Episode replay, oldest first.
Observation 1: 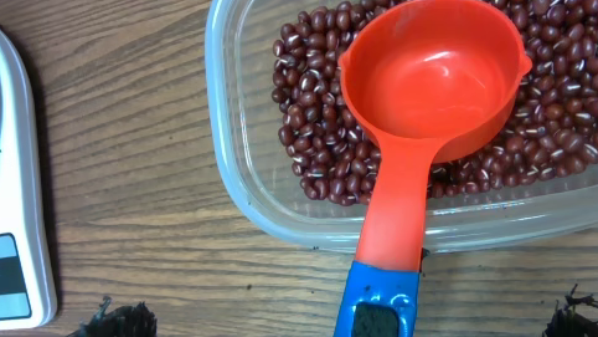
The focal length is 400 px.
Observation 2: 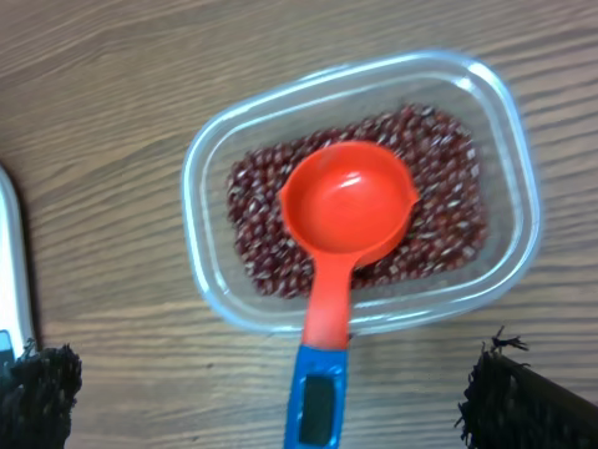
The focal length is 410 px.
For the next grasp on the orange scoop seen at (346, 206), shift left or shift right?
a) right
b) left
a
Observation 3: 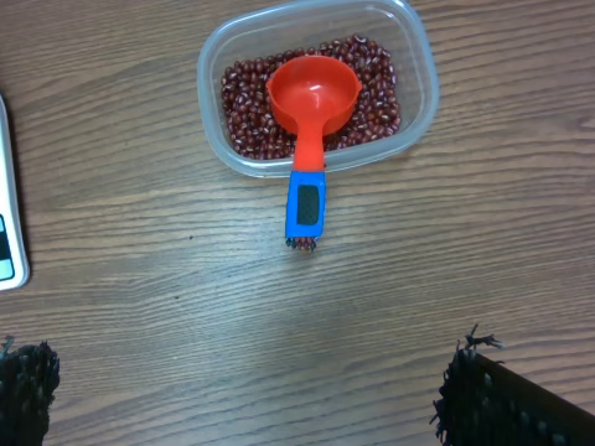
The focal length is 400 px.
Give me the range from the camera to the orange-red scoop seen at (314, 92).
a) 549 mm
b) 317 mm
b
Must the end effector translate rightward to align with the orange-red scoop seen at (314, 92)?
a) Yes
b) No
a
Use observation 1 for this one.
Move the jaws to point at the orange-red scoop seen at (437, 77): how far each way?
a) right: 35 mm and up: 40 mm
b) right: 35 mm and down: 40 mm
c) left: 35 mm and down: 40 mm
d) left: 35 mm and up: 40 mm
a
